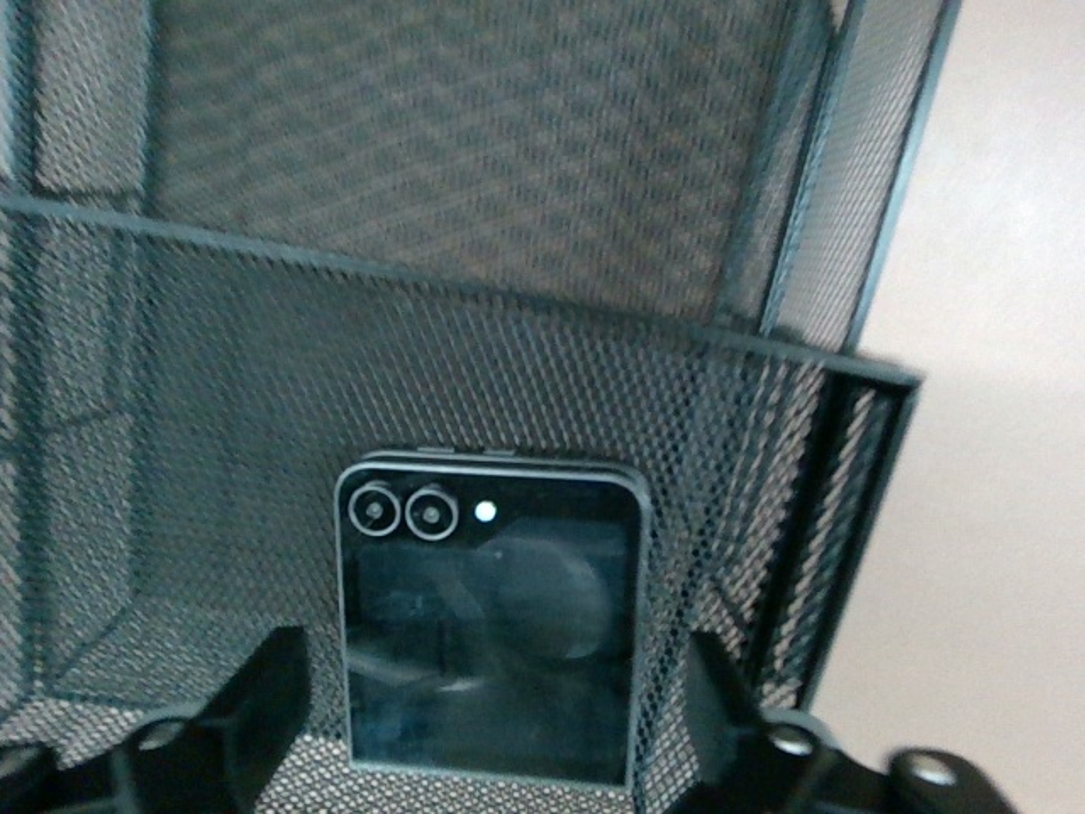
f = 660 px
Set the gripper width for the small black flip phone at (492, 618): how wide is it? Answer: approximately 7.2 centimetres
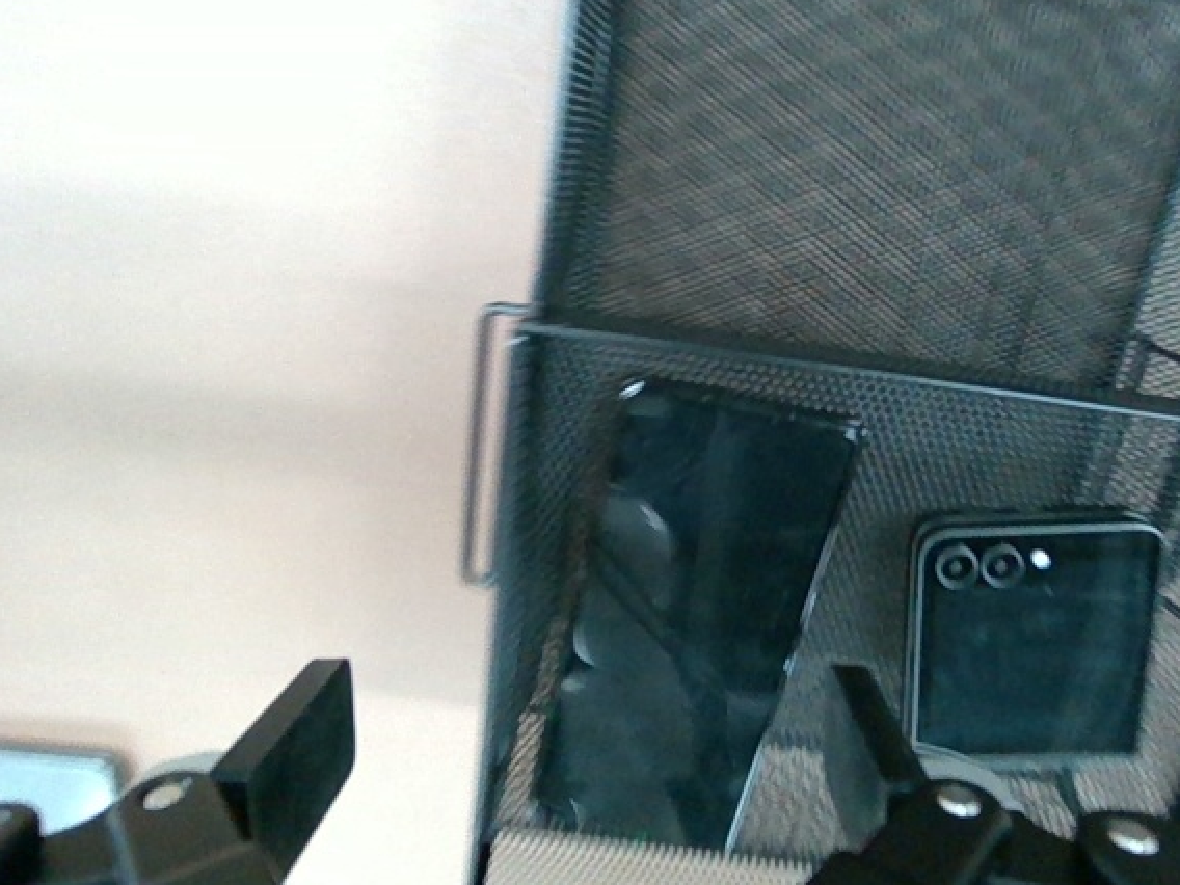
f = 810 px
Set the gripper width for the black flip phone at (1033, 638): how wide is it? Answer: approximately 7.3 centimetres
